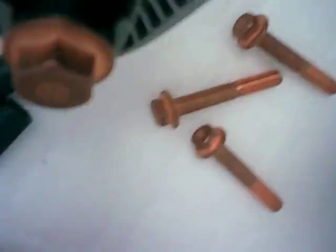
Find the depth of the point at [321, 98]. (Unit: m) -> 0.256 m
